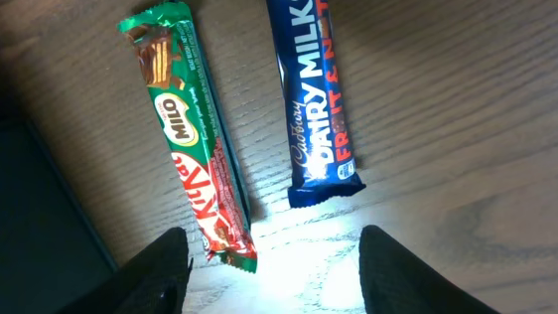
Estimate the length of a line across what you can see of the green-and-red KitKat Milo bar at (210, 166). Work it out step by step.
Real span ≈ 14.1 cm
Edge pixels: (150, 9), (251, 271)
Apparent span = √((251 − 150)² + (271 − 9)²) = 281 px
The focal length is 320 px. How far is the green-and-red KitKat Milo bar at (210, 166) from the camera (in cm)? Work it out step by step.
Distance = focal length × real span / apparent span = 320 × 14.1 / 281 = 16.1 cm
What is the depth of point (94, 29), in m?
0.171
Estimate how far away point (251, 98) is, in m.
0.170
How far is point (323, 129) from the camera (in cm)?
14.7
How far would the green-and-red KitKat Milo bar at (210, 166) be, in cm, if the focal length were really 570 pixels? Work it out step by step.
Distance = focal length × real span / apparent span = 570 × 14.1 / 281 = 28.6 cm
